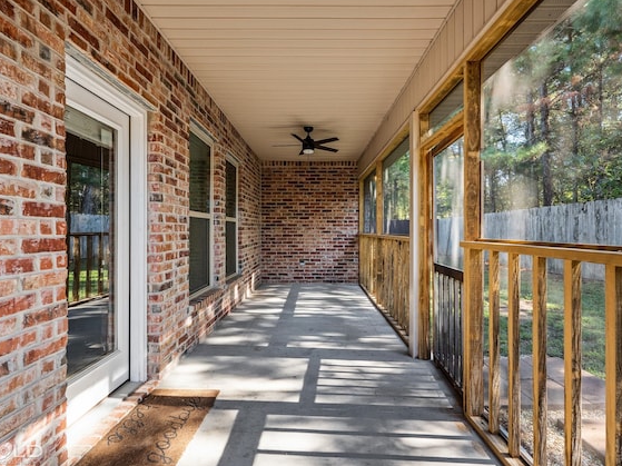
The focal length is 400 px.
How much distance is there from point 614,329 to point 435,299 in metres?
1.96

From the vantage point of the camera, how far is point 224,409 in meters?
2.40

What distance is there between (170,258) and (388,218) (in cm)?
324

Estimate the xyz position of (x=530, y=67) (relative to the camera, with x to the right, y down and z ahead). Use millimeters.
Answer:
(1018, -769, 1807)

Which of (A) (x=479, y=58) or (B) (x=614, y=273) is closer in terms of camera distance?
(B) (x=614, y=273)

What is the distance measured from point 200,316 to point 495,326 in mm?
2736

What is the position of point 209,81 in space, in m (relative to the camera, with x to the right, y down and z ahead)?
(-0.98, -1.47, 3.88)

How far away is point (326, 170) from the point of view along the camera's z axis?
26.9 feet

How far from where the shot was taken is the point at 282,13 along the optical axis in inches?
102

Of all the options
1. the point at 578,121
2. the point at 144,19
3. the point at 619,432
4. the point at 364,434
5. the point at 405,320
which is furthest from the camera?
the point at 405,320

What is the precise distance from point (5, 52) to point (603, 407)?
2669 millimetres

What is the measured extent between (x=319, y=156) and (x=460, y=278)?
5.38 m

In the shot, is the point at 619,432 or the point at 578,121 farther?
the point at 578,121

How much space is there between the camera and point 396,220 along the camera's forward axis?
4.93 meters

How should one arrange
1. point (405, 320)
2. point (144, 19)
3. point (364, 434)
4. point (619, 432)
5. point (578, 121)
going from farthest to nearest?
1. point (405, 320)
2. point (144, 19)
3. point (364, 434)
4. point (578, 121)
5. point (619, 432)

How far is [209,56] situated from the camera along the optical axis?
3279 mm

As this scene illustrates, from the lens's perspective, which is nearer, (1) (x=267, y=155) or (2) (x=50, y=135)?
(2) (x=50, y=135)

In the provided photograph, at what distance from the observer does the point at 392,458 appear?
188 centimetres

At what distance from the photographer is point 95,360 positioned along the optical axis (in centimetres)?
244

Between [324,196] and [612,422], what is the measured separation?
7211mm

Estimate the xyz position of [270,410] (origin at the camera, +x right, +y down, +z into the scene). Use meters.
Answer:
(-0.24, 1.07, 2.39)

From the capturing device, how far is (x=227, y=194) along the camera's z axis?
5622 mm

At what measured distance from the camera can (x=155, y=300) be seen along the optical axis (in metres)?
2.84
